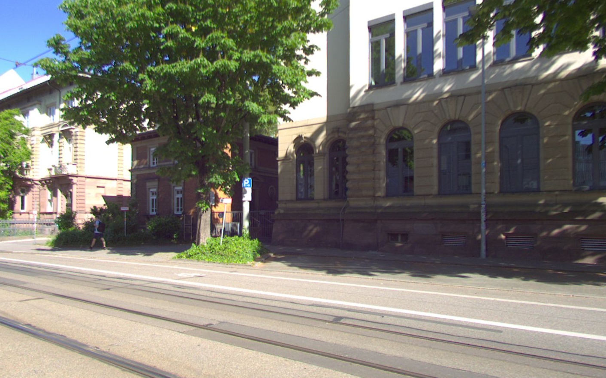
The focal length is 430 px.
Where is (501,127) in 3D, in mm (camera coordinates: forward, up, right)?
(17362, 2234, 7482)

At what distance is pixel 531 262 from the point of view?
50.3 feet

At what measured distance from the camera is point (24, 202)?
127 ft

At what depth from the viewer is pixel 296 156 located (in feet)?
75.9

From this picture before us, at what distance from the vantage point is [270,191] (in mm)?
32442

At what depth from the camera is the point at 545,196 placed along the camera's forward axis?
637 inches

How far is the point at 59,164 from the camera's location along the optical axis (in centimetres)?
3275

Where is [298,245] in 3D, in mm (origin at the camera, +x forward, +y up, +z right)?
(21855, -2811, -245)

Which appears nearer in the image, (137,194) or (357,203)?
(357,203)

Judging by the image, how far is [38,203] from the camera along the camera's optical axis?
118 ft

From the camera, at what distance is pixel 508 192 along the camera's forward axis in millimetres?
16674

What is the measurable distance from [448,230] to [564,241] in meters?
3.71

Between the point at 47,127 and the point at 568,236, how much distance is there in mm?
38025

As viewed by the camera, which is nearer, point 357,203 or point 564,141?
point 564,141

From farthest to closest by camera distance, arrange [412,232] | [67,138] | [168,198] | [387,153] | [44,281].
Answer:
[67,138] → [168,198] → [387,153] → [412,232] → [44,281]

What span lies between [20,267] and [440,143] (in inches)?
641

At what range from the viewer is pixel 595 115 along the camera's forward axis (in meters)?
17.1

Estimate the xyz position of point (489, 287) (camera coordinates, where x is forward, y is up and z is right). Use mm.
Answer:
(10541, -2273, 4359)

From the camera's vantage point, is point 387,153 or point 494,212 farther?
point 387,153

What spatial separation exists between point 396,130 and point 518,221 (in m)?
6.07

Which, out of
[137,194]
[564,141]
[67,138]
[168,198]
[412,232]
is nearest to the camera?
[564,141]

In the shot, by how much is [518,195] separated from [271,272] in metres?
9.64

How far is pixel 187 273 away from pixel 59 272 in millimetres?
3754
